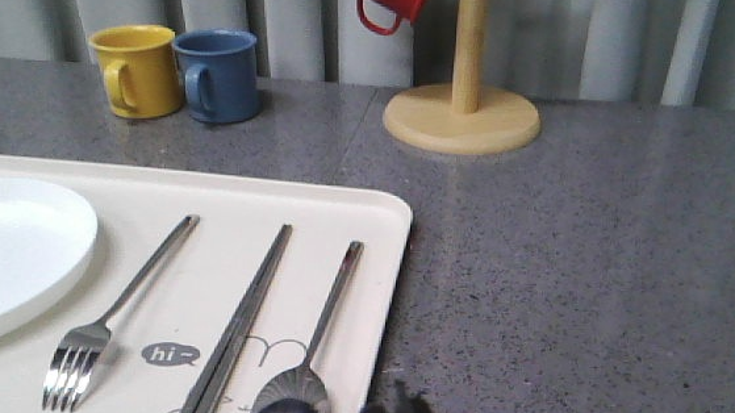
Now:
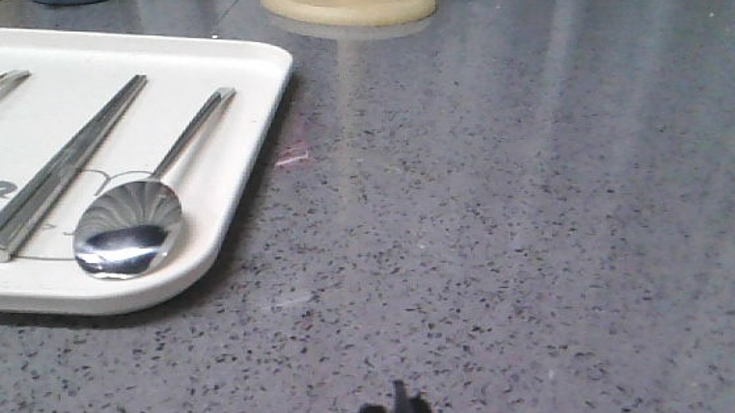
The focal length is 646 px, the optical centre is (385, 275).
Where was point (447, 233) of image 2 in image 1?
out of view
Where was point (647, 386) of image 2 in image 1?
out of view
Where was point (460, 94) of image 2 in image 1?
[557, 250]
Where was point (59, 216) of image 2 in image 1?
[234, 388]
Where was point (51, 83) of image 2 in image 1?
[218, 230]
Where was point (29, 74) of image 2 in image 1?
[200, 219]
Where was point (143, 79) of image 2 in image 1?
[290, 229]
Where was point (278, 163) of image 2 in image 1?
[398, 332]
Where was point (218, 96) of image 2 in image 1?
[350, 252]
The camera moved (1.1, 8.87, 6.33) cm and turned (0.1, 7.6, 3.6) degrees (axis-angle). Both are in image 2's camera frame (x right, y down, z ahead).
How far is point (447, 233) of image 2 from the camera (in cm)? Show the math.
Match in image 1: out of view, so can't triangulate
Depth by eye ≈ 26.3 cm
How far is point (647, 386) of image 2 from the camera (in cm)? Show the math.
Match in image 1: out of view, so can't triangulate
Depth by eye ≈ 19.6 cm
